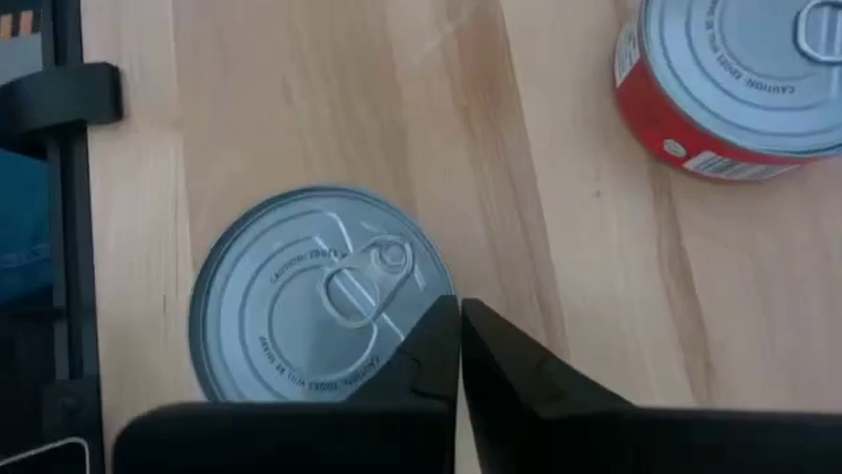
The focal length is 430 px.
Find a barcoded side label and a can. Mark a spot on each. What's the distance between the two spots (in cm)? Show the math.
Barcoded side label: pixel (712, 165), depth ~ 13.9 cm
Can: pixel (729, 63), depth ~ 12.8 cm
Gap across the image ~ 2.9 cm
Depth gap = 13.9 - 12.8 = 1.1 cm
Straight-line distance = sqrt(gap across the image**2 + depth gap**2) = sqrt(2.9**2 + 1.1**2) = 3.1 cm
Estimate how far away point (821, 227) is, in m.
0.15
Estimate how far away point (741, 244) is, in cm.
15.0
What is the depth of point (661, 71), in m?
0.13
